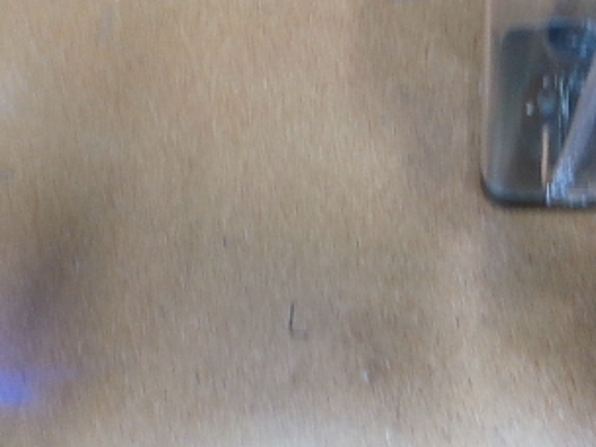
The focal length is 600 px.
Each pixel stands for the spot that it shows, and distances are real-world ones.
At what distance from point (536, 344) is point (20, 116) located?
1.428 ft

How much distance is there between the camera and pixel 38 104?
1.674 ft

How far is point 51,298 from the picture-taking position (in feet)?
1.484

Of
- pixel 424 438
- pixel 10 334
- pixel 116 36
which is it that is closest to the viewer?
pixel 424 438

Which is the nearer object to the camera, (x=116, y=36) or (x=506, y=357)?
(x=506, y=357)

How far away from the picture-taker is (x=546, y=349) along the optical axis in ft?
1.156

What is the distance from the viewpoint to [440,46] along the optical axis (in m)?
0.428

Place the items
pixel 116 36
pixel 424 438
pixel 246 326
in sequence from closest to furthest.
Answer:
1. pixel 424 438
2. pixel 246 326
3. pixel 116 36

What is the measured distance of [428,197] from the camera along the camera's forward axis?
39.8cm

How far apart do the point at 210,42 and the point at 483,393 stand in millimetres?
329

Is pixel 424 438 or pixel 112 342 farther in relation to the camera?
pixel 112 342

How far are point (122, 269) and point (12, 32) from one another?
259 mm

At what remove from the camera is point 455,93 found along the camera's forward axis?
16.28 inches

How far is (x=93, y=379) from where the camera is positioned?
42.5 centimetres

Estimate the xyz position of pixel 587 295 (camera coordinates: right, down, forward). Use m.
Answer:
(0.171, 0.042, 0.355)

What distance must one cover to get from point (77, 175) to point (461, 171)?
294 mm

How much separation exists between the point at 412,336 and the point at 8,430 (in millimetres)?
291

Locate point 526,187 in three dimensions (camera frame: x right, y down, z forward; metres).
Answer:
(0.134, -0.021, 0.350)

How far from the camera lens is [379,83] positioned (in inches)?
17.00

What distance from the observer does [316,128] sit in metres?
0.435

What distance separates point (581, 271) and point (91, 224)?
344 millimetres

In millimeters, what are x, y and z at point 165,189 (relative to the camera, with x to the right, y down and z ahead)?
(-99, -26, 454)

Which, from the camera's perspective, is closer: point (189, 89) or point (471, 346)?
point (471, 346)
